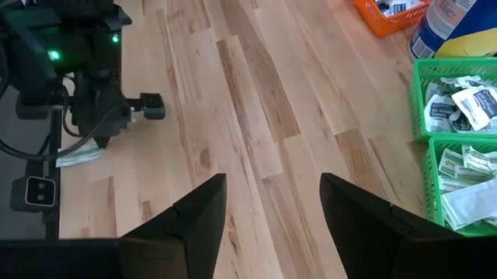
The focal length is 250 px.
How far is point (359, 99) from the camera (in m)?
0.392
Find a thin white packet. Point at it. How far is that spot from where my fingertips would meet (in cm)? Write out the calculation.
Where the fingertips would meet: pixel (277, 181), depth ≈ 10.9 cm
Thin white packet: pixel (468, 204), depth ≈ 27.7 cm
Forward = object depth - fingertip depth = 27.7 - 10.9 = 16.8 cm
Right of the fingertips ≈ 23.0 cm
Down from the fingertips ≈ 5.4 cm
Distance = √(forward² + right² + down²) = √(16.8² + 23.0² + 5.4²) = 29.0 cm
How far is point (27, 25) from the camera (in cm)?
23.1
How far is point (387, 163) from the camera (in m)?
0.351
